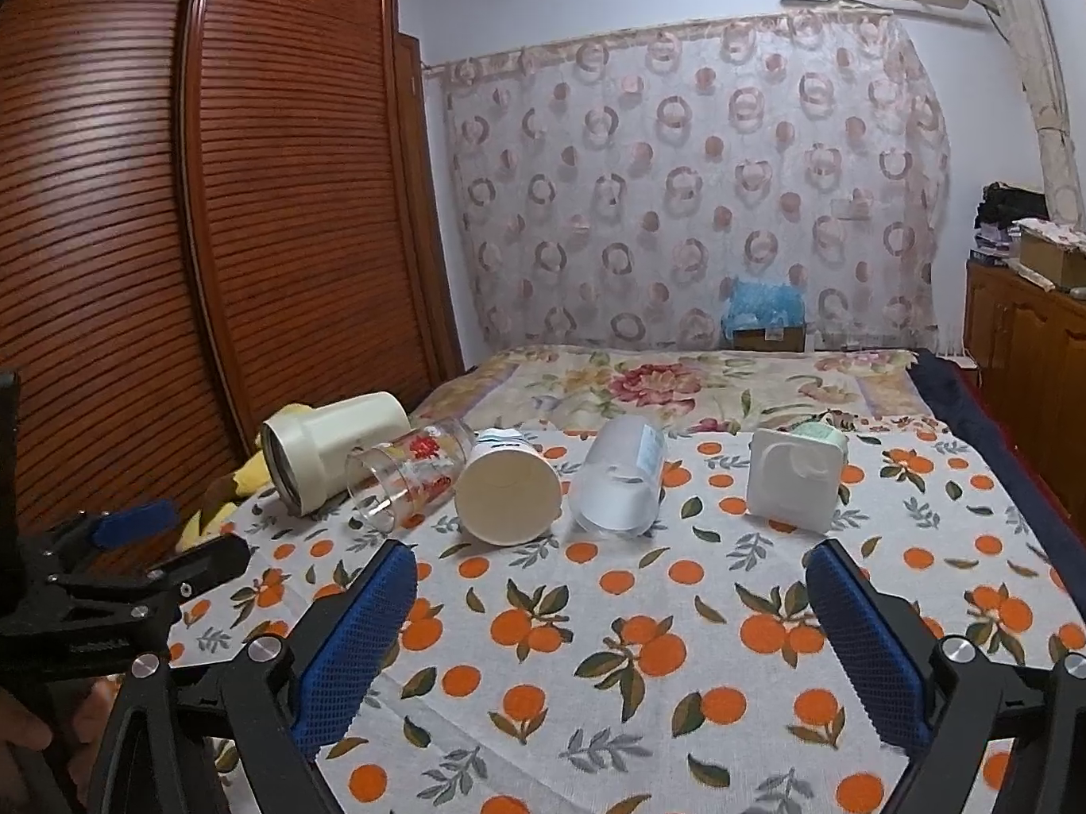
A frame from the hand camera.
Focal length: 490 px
Q: Any idea how wide the white paper cup at (505, 490) is, in inches?
A: 2.7 in
Q: Which is farther from the spot the photo was taken from, the floral bedspread at (563, 386) or the orange-print cloth at (589, 723)?
A: the floral bedspread
